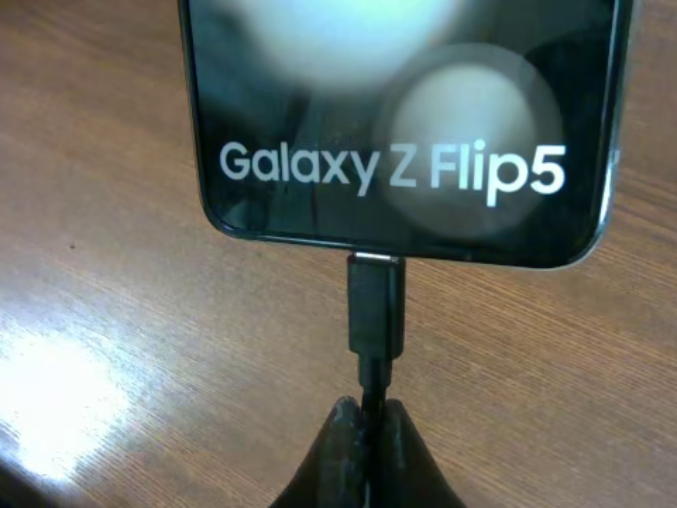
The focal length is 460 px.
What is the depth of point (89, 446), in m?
0.30
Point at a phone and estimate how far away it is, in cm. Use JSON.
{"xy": [405, 122], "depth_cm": 7.0}
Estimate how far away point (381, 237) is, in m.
0.08
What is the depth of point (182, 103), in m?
0.37
